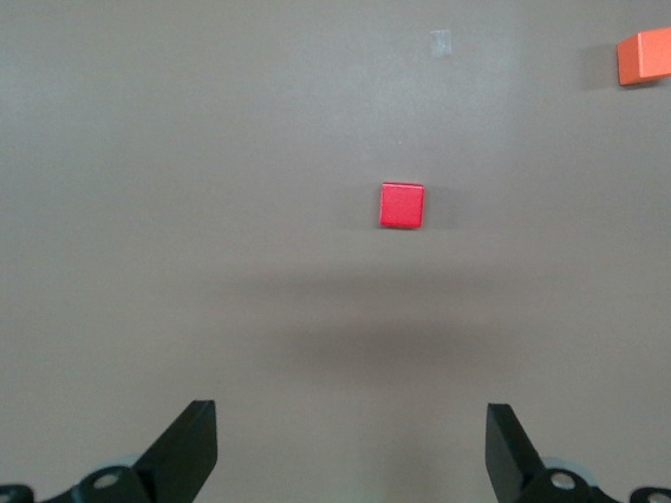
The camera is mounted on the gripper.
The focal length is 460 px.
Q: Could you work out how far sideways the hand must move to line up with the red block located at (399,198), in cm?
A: From here, 3.1cm right.
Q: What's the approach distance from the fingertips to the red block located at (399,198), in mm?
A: Close to 380mm.
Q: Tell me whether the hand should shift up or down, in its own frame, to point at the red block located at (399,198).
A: You'd move up.
